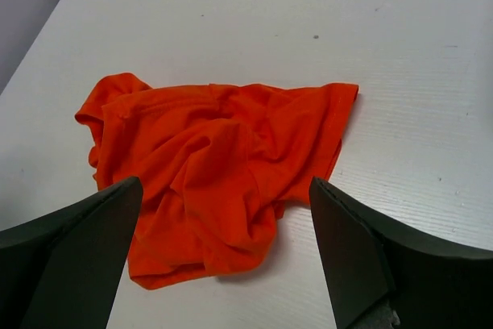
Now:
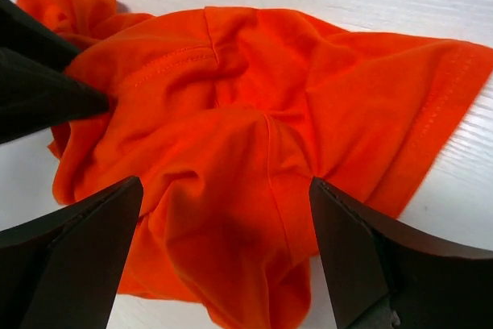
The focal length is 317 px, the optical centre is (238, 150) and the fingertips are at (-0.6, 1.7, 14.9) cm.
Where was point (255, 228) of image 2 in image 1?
[238, 187]
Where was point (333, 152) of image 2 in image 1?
[282, 144]
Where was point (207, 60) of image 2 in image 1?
[211, 105]
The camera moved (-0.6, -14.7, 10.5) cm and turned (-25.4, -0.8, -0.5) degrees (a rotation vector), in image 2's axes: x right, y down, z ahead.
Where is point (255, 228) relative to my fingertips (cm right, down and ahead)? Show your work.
Match in image 1: (238, 187)
Lens distortion: small
Without the rotation = (238, 187) rotated by (25.4, 0.8, 0.5) degrees = (243, 42)
Disparity in y = 42 − 228 = -186 px
Pixels from centre = 42 − 150 = -108 px
Depth = (focal length × move down − pixels from centre × move ahead) / disparity = (317 × (-14.7) − (-108) × 10.5) / (-186) = (-4659.9 − (-1134)) / (-186) = -3525.9 / (-186) = 19.0 cm
Right of the camera = (x − centre x) × depth / focal length = (255 − 238) × 19.0 / 317 = 1.0 cm
Down from the camera = (y − centre y) × depth / focal length = (228 − 150) × 19.0 / 317 = 4.7 cm
From the fingertips = (right, down, depth) − fingertips = (1.0, 4.7, 19.0) − (-0.6, 1.7, 14.9) = (1.6, 3.0, 4.1) cm
Between the fingers? no
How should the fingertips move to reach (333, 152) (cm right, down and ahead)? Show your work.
Match in image 1: (282, 144)
Lens distortion: small
Without the rotation = (282, 144) rotated by (25.4, 0.8, 0.5) degrees = (293, -8)
Disparity in y = -8 − 152 = -160 px
Pixels from centre = -8 − 150 = -158 px
Depth = (focal length × move down − pixels from centre × move ahead) / disparity = (317 × (-14.7) − (-158) × 10.5) / (-160) = (-4659.9 − (-1659)) / (-160) = -3000.9 / (-160) = 18.8 cm
Right of the camera = (x − centre x) × depth / focal length = (333 − 238) × 18.8 / 317 = 5.6 cm
Down from the camera = (y − centre y) × depth / focal length = (152 − 150) × 18.8 / 317 = 0.1 cm
From the fingertips = (right, down, depth) − fingertips = (5.6, 0.1, 18.8) − (-0.6, 1.7, 14.9) = (6.2, -1.6, 3.9) cm
Between the fingers? no
